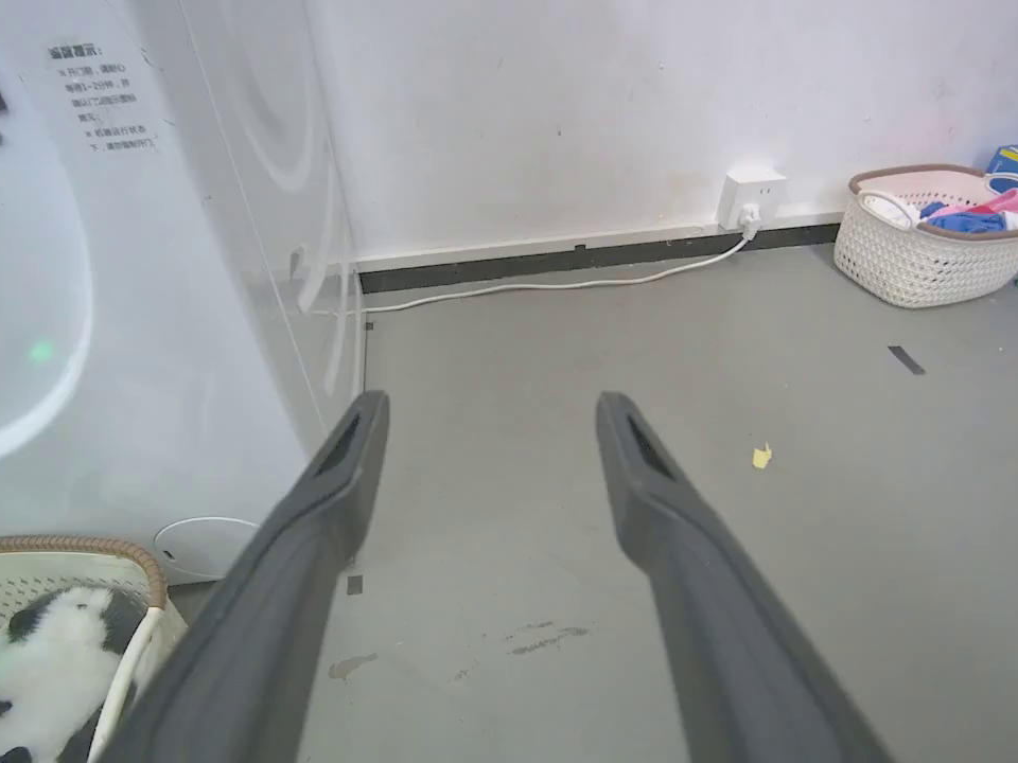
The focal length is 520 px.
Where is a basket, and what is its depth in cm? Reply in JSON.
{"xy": [926, 266], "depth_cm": 85.0}
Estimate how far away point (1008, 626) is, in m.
0.52
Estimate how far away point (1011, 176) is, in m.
0.90
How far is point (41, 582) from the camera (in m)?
0.47
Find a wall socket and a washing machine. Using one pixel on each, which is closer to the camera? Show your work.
Wall socket: at (756, 187), depth ≈ 94.9 cm
Washing machine: at (82, 298), depth ≈ 33.1 cm
Compare the depths: 33.1 < 94.9
Closer to the camera: washing machine
